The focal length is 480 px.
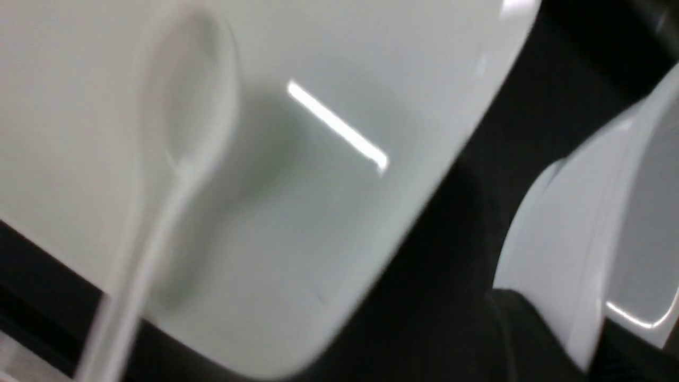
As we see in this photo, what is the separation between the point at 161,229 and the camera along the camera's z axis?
0.214 metres

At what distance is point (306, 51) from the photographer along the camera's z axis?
212mm

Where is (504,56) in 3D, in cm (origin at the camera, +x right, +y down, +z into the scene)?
(7.0, -6.4, 21.7)

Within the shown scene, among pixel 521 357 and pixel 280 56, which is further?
pixel 280 56

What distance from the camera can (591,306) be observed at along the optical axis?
0.093 metres

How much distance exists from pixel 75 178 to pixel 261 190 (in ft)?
0.251

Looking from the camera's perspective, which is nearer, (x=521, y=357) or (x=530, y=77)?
(x=521, y=357)

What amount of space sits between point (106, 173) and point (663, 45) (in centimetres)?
27.0

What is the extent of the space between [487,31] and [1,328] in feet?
0.807

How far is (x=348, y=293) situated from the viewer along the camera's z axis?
224mm

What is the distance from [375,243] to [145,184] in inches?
4.17

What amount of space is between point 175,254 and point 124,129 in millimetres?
58

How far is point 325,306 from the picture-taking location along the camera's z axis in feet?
0.731

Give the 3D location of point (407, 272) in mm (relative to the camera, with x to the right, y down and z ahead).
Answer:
(28, 35, 230)

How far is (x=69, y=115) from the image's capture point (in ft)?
0.650

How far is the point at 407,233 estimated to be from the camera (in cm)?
22.7

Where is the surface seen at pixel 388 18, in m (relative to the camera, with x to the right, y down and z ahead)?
(0.017, -0.079, 0.211)

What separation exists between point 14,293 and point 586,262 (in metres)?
0.219

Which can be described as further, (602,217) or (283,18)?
(283,18)

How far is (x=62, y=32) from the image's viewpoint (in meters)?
0.194

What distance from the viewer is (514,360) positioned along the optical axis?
0.279 feet
